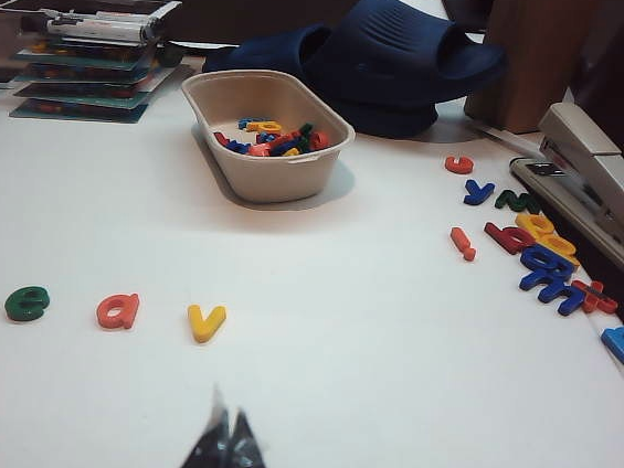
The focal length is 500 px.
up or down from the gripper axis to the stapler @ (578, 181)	Down
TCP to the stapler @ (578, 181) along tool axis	30.8 centimeters
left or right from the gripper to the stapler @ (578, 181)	Right
